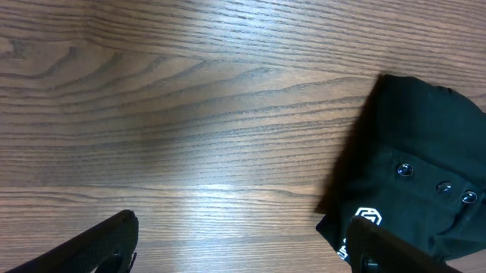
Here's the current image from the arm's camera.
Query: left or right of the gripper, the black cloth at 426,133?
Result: right
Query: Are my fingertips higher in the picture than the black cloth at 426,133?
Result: no
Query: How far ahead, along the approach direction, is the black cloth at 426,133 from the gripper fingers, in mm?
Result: 112
